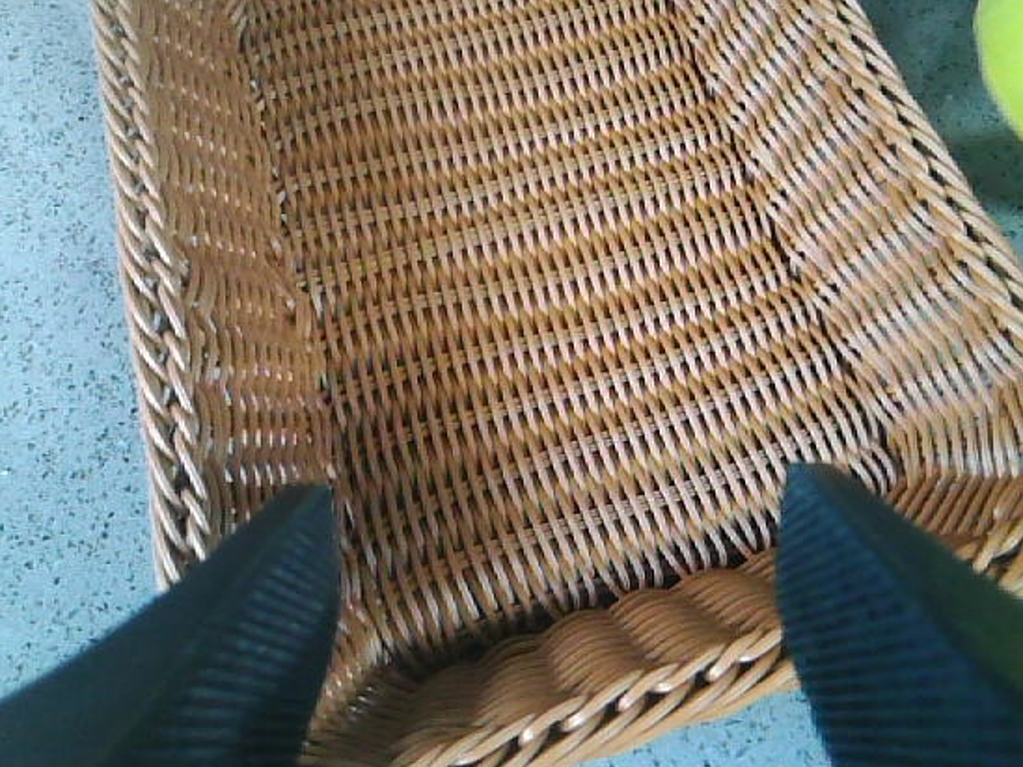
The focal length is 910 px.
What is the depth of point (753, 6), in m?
0.33
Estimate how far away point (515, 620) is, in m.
0.27
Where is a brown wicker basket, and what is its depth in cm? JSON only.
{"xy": [545, 267], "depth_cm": 32.1}
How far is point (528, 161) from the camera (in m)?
0.34
